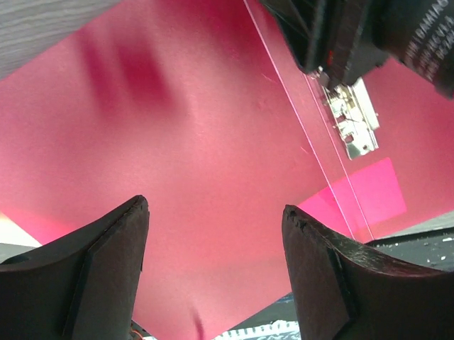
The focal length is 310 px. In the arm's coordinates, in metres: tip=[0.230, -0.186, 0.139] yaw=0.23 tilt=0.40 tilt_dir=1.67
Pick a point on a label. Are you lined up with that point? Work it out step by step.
Label: at (433, 39)
Where the gripper would land: (209, 124)
Error right in the image ≈ 0.078 m
Error up in the image ≈ 0.077 m
Image right, in the arm's axes = (cos(yaw), sin(yaw)) = (cos(0.23), sin(0.23)) = (0.974, 0.228)
Image up, in the arm's axes = (-sin(yaw), cos(yaw)) = (-0.228, 0.974)
Move = error right × image right + error up × image up = 0.078 × (0.974, 0.228) + 0.077 × (-0.228, 0.974) = (0.058, 0.093) m
Target = tip + move = (0.230, -0.186) + (0.058, 0.093) = (0.288, -0.093) m
Length of the move = √(0.058² + 0.093²) = 0.110 m
Lined up (within 0.02 m)? 0.110 ≥ 0.02, so no
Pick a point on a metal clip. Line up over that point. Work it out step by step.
Metal clip: at (350, 104)
Where the gripper would land: (209, 124)
Error right in the image ≈ 0.120 m
Error up in the image ≈ 0.017 m
Image right, in the arm's axes = (cos(yaw), sin(yaw)) = (cos(0.23), sin(0.23)) = (0.974, 0.228)
Image up, in the arm's axes = (-sin(yaw), cos(yaw)) = (-0.228, 0.974)
Move = error right × image right + error up × image up = 0.120 × (0.974, 0.228) + 0.017 × (-0.228, 0.974) = (0.113, 0.044) m
Target = tip + move = (0.230, -0.186) + (0.113, 0.044) = (0.343, -0.142) m
Length of the move = √(0.113² + 0.044²) = 0.121 m
Already lined up (within 0.02 m)? 0.121 ≥ 0.02, so no
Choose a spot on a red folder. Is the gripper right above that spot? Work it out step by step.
Red folder: at (147, 111)
Where the gripper would land: (209, 124)
Error right in the image ≈ -0.052 m
Error up in the image ≈ 0.012 m
Image right, in the arm's axes = (cos(yaw), sin(yaw)) = (cos(0.23), sin(0.23)) = (0.974, 0.228)
Image up, in the arm's axes = (-sin(yaw), cos(yaw)) = (-0.228, 0.974)
Move = error right × image right + error up × image up = -0.052 × (0.974, 0.228) + 0.012 × (-0.228, 0.974) = (-0.053, 0.000) m
Target = tip + move = (0.230, -0.186) + (-0.053, 0.000) = (0.177, -0.186) m
Length of the move = √((-0.053)² + 0.000²) = 0.053 m
Lined up (within 0.02 m)? 0.053 ≥ 0.02, so no
